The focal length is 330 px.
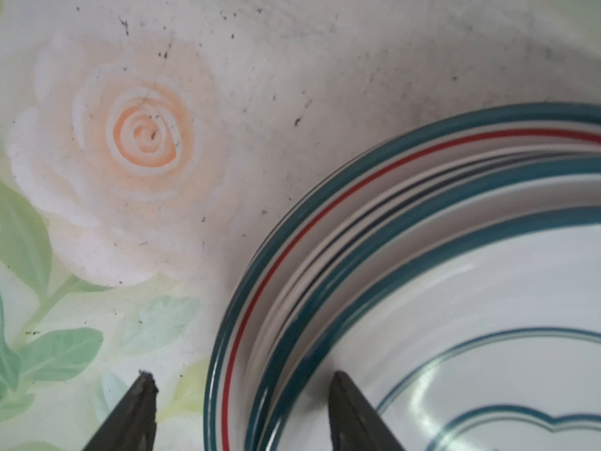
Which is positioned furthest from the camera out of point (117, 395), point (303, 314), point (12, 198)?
point (117, 395)

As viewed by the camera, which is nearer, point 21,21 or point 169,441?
point 21,21

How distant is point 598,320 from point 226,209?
116 millimetres

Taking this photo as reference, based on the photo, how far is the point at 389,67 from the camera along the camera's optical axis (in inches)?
4.99

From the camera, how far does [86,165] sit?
11.9 cm

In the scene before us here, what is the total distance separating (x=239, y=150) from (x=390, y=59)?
0.210 feet

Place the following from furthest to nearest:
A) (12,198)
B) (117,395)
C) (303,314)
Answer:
(117,395) → (12,198) → (303,314)

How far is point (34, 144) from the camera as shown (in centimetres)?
11.5

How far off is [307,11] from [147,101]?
0.223 ft

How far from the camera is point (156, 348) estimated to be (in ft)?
0.449

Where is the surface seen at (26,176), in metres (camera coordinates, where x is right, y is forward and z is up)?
(-0.112, 0.117, 0.019)

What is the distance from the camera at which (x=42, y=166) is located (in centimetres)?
11.7

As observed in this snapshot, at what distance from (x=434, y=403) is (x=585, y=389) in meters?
0.044

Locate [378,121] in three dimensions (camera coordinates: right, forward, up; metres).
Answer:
(0.028, 0.130, 0.037)

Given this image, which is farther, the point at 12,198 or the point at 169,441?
the point at 169,441

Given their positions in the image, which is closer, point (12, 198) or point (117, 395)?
point (12, 198)

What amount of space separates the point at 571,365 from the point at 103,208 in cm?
16.4

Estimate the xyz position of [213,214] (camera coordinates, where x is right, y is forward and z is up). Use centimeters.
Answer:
(-3.6, 12.9, 0.4)

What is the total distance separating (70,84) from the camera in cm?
11.3

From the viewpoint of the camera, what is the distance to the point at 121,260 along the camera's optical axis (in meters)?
0.128

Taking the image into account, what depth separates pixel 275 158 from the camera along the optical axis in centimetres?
12.8

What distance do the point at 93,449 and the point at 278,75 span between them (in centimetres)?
11.7

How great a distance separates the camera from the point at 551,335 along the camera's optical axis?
10.8 centimetres
